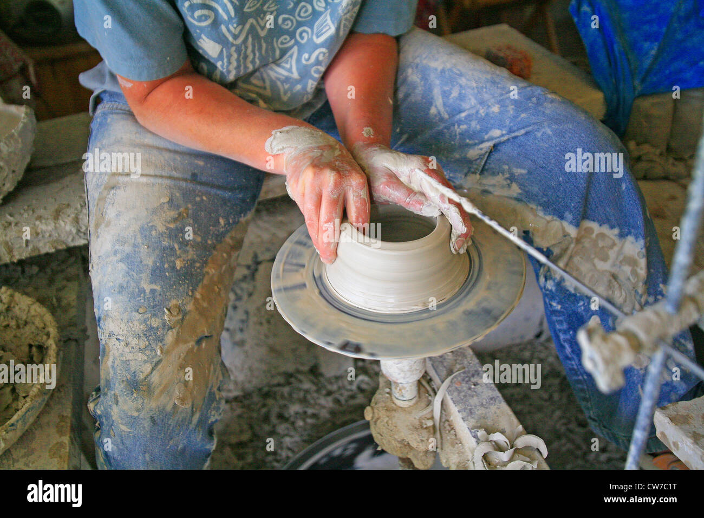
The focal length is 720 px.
Q1. distance from camera to the spot at [155, 167]?
A1. 85.8 cm from the camera.

Q2. How far is the blue jeans at [217, 203] from where the picture was taken?
A2. That's 87.8 cm.

Q3. Checking: how far is the spot at [390, 14] from my camera right now?
A3. Around 96.7 cm.

Q4. Using depth, how far is the pottery wheel at [398, 329] from the spot at [390, 14]?
A4. I get 44.9 cm.

Q5. The pottery wheel at [398, 329] is less than 100 cm from camera, true? Write 1 for yes and 0 for no.
A5. 1

Q6. In this image, is the wet clay vessel at [397, 263] over 100 cm away from the camera? Write 1 for yes and 0 for no.
A6. 0

